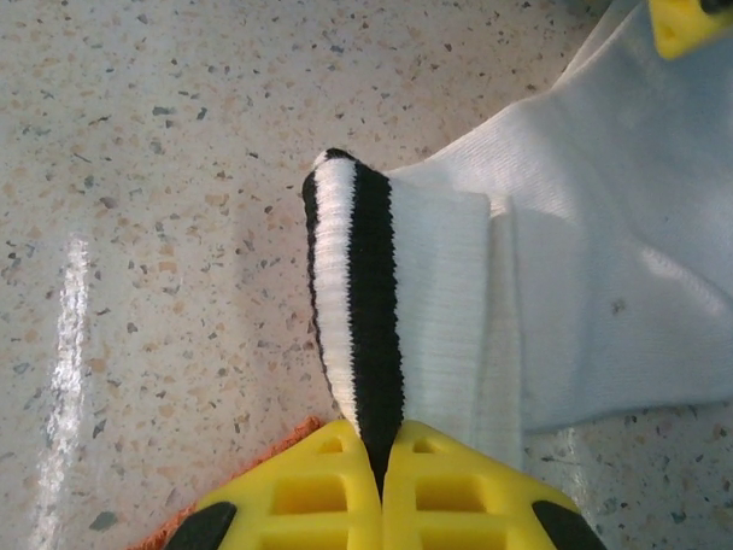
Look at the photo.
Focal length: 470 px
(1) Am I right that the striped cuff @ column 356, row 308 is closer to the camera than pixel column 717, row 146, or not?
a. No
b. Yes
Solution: b
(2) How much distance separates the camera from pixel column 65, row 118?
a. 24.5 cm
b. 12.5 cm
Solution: b
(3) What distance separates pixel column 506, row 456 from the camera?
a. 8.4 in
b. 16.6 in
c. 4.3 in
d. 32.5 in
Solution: c
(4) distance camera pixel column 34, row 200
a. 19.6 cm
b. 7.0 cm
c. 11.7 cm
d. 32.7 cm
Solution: c
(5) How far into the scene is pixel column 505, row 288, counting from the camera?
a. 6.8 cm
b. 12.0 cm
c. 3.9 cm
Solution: b
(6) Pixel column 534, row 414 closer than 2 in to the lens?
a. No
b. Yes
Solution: a
